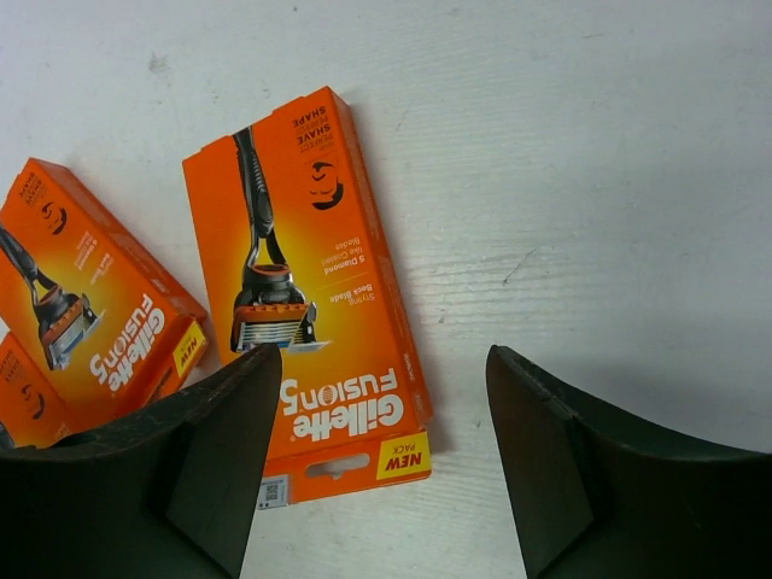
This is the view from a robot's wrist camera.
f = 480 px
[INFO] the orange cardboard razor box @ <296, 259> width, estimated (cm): 10.1
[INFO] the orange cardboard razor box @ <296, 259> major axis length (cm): 19.3
